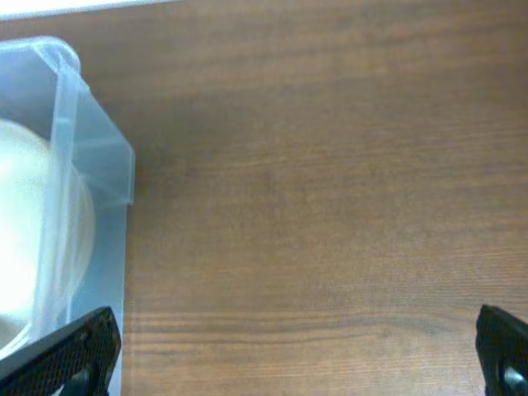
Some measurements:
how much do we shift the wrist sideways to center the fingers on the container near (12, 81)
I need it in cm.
Probably 23.9 centimeters to the left.

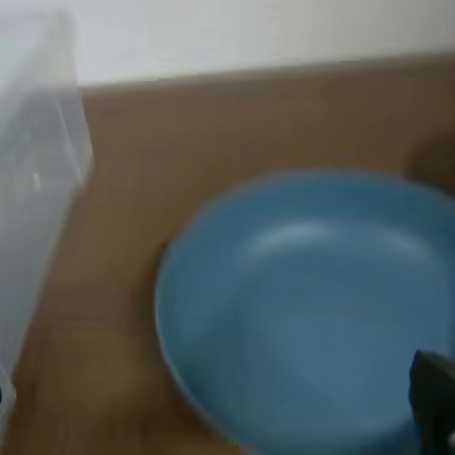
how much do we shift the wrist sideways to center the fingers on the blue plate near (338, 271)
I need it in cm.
Probably 9.8 centimeters to the right.

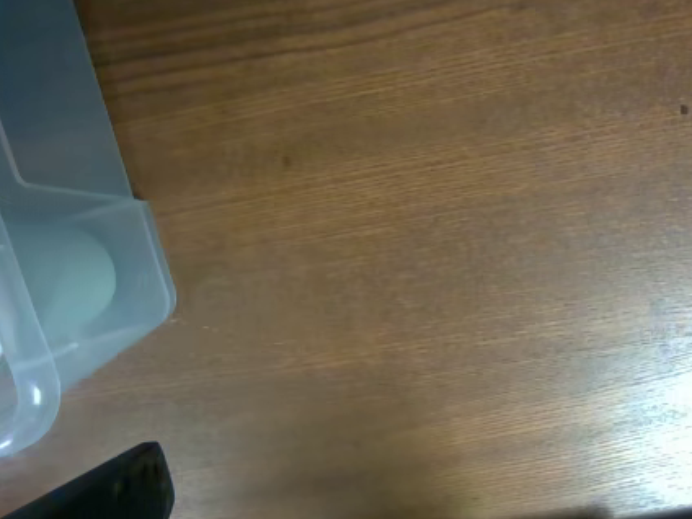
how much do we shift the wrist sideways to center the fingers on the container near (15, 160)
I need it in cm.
Probably 24.0 centimeters to the left.

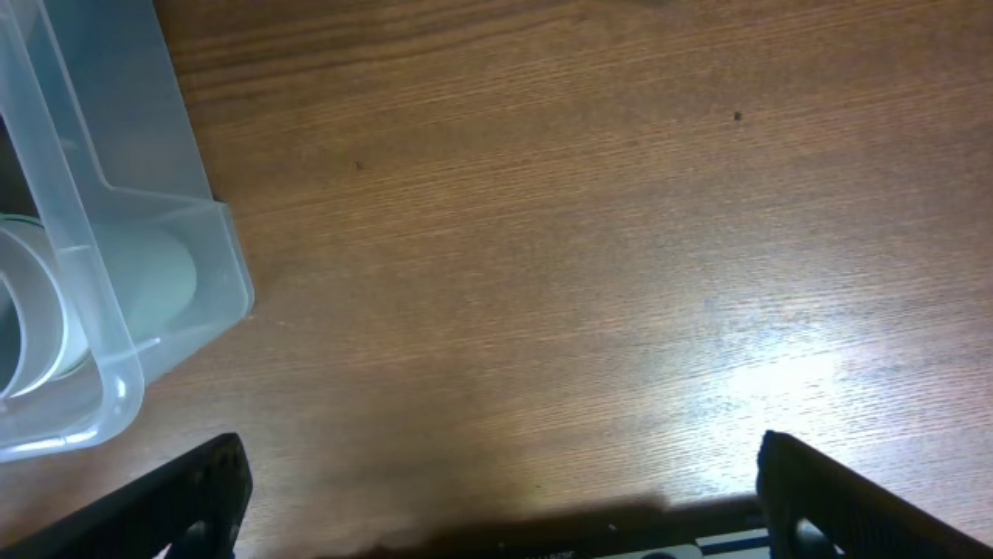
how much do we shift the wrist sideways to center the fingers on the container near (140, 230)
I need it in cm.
Probably 19.3 centimeters to the left.

